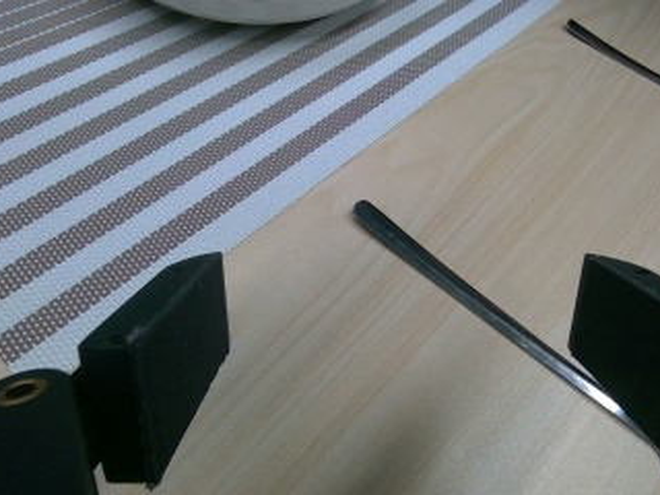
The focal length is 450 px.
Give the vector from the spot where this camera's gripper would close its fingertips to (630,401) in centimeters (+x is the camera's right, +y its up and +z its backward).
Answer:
(3.8, -2.3, 3.2)

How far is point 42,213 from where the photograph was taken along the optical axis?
17.7 cm

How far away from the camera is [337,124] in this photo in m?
0.207

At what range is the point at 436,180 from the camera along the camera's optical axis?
19.2 cm

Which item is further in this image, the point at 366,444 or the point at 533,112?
the point at 533,112

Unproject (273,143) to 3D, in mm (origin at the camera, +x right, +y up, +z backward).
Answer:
(-25, 46, -200)

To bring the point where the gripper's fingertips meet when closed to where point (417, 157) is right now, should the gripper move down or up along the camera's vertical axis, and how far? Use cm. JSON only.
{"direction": "up", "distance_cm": 4.7}

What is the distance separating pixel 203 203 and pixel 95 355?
123 mm

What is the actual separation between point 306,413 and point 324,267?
0.053 meters

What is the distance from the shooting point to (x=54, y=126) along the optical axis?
0.200 m

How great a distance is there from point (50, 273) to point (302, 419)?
0.103 meters

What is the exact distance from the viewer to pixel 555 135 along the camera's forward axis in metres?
0.210

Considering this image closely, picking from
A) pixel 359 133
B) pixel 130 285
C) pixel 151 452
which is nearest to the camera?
pixel 151 452

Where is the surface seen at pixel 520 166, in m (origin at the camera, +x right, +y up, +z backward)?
(0.087, 0.037, -0.199)

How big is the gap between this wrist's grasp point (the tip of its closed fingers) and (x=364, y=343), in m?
0.050

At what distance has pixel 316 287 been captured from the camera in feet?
0.539

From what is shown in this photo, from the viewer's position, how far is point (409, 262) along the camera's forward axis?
0.170 m

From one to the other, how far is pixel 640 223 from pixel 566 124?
2.42 inches

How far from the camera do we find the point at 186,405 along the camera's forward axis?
7.9 cm

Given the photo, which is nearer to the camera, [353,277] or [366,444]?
[366,444]

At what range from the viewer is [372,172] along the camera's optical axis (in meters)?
0.194

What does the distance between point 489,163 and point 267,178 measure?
0.327 feet

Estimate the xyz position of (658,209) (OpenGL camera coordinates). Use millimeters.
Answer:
(147, 17, -189)

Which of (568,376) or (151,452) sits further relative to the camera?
(568,376)

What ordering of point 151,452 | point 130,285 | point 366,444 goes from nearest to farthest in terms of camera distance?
1. point 151,452
2. point 366,444
3. point 130,285

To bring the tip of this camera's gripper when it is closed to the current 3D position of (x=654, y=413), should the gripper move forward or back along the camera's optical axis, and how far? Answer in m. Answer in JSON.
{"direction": "back", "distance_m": 0.037}

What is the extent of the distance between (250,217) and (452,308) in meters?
0.085
